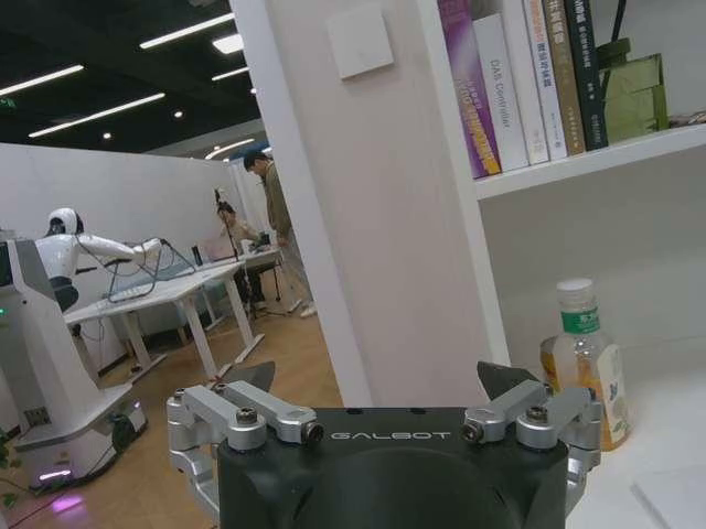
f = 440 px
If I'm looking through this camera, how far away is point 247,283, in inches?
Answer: Its depth is about 163.2 in.
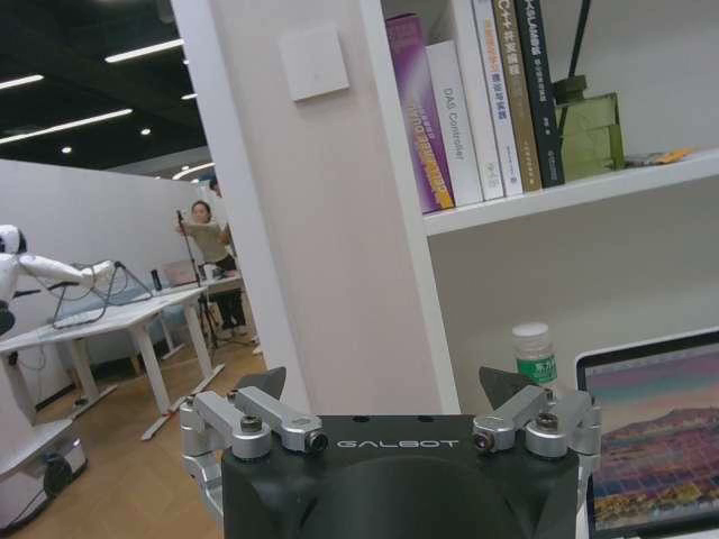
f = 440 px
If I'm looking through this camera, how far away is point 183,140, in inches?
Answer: Its depth is about 217.4 in.
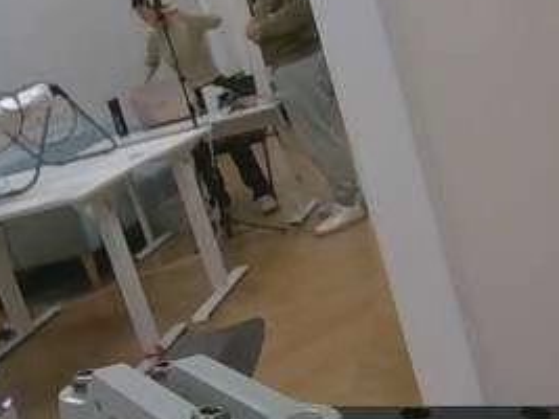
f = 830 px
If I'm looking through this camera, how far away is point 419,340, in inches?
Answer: Its depth is about 29.8 in.
